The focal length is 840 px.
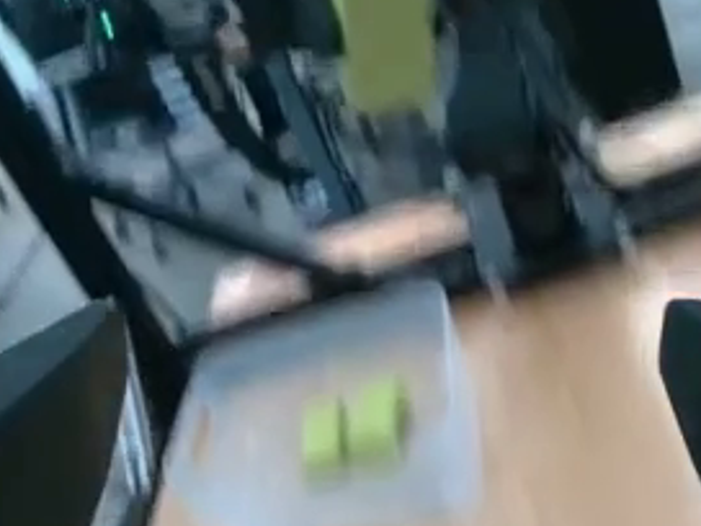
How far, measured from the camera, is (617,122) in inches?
99.32

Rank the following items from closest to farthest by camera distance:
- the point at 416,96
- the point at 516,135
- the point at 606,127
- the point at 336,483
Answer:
the point at 416,96, the point at 336,483, the point at 516,135, the point at 606,127

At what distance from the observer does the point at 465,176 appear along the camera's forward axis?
667mm

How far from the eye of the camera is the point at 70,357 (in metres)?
0.085

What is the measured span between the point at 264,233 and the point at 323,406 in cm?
16.1

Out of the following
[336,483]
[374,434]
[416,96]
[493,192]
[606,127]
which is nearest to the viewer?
[416,96]

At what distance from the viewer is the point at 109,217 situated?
2.239 ft

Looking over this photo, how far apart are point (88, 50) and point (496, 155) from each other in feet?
5.884

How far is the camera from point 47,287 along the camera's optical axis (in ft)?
10.480

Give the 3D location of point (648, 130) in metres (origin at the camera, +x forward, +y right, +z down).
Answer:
(0.792, 0.286, -0.129)

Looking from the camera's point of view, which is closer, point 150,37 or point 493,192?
point 493,192

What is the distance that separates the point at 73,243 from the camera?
2.221 feet

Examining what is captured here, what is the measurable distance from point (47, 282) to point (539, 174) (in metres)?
2.920

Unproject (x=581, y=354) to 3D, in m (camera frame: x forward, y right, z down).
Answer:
(0.593, 0.162, 0.063)

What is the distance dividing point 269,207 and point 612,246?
2113 millimetres

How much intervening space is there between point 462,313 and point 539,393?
0.122 metres

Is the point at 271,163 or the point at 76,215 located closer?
the point at 76,215

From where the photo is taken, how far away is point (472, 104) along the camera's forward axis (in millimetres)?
630

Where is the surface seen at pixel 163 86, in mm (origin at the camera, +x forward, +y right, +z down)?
(2026, -470, -444)

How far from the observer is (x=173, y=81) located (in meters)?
2.021

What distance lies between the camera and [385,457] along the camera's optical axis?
570mm

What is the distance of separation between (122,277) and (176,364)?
3.80 inches

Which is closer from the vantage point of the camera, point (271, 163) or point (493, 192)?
point (493, 192)
